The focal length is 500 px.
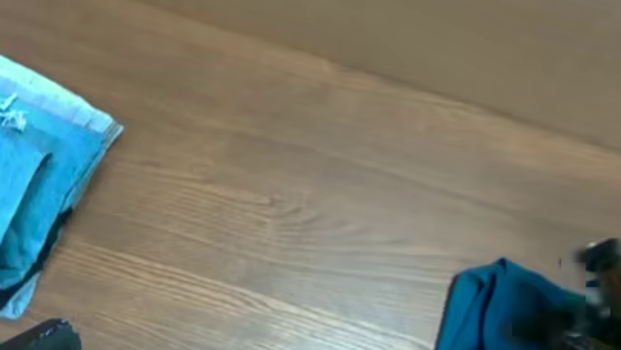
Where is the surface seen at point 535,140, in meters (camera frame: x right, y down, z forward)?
(0.350, -0.054, 0.765)

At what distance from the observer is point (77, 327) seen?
0.54 metres

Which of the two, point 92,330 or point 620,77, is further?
point 620,77

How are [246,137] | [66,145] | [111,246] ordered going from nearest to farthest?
[66,145] → [111,246] → [246,137]

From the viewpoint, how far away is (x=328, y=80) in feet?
2.47

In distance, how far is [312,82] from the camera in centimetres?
74.8

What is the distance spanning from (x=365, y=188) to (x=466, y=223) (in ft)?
0.48

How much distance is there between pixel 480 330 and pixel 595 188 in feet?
1.06

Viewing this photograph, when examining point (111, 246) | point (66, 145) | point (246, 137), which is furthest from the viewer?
point (246, 137)

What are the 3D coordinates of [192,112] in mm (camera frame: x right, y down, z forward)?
(-162, -86, 688)

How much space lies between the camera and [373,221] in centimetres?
65.5

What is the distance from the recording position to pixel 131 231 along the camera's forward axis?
0.60m

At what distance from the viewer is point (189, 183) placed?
2.096ft

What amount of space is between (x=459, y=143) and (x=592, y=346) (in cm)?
68.2

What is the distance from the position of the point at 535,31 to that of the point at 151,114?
52.0 centimetres

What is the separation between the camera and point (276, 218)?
0.64 meters

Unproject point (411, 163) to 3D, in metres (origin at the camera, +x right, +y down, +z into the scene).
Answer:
(0.144, -0.016, 0.707)

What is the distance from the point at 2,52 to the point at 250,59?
340 millimetres

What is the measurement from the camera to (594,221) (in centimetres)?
71.1

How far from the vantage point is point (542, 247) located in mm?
677

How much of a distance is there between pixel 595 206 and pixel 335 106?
0.41 metres

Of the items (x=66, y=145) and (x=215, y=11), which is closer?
(x=66, y=145)
